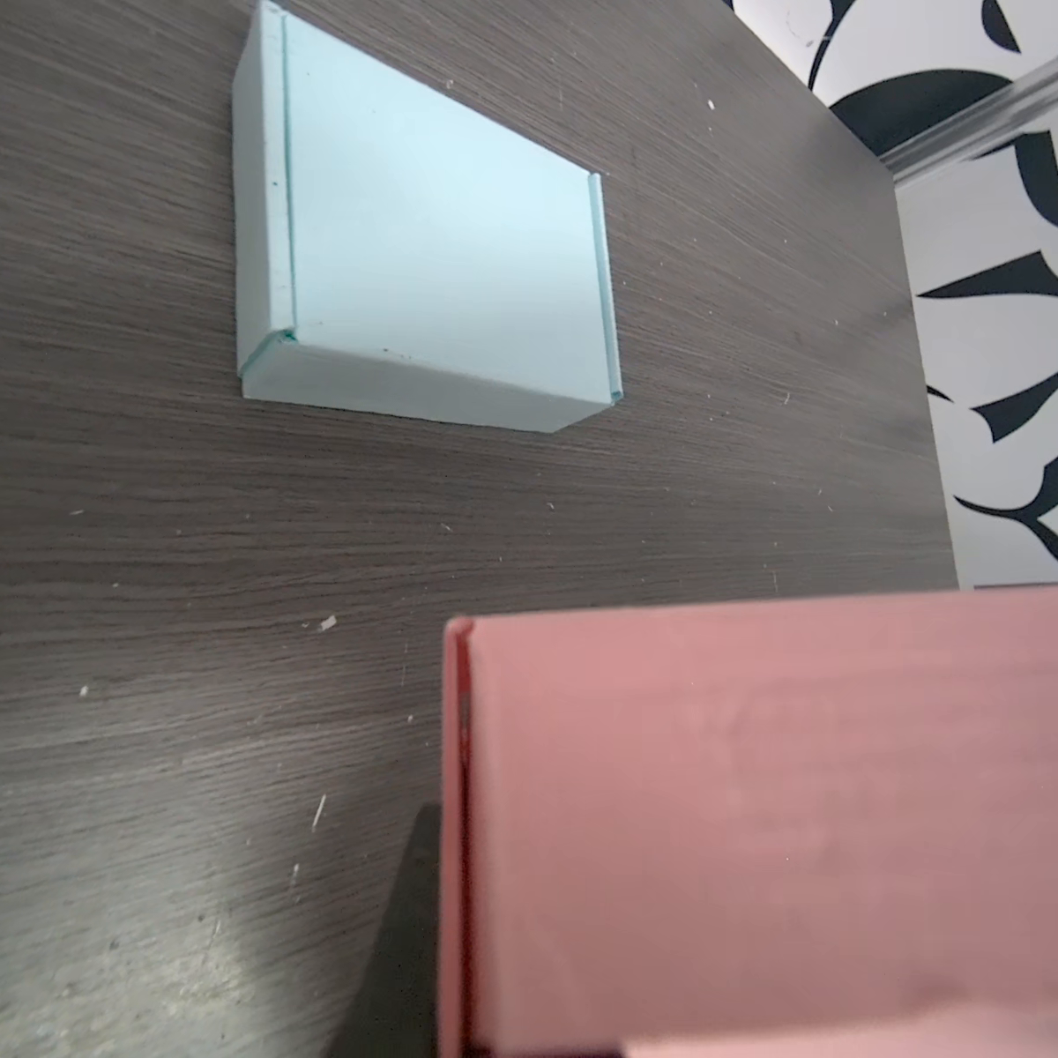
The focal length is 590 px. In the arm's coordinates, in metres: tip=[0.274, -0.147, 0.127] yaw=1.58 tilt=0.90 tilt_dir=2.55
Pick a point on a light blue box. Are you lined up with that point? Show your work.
Light blue box: pixel (423, 248)
Where the gripper would land if lowered vertically: (460, 847)
Error right in the image ≈ 0.034 m, after correcting for the viewing angle (in raw pixels, the point is left of the landing spot)
Error up in the image ≈ 0.156 m
Image right, in the arm's axes = (cos(yaw), sin(yaw)) = (cos(1.58), sin(1.58)) = (-0.009, 1.000)
Image up, in the arm's axes = (-sin(yaw), cos(yaw)) = (-1.000, -0.009)
Move = error right * image right + error up * image up = 0.034 * (-0.009, 1.000) + 0.156 * (-1.000, -0.009) = (-0.156, 0.033) m
New position = tip + move = (0.274, -0.147) + (-0.156, 0.033) = (0.118, -0.114) m
Distance to move = sqrt((-0.156)^2 + 0.033^2) = 0.159 m
Lined up (within 0.02 m)? 0.159 >= 0.02, so no
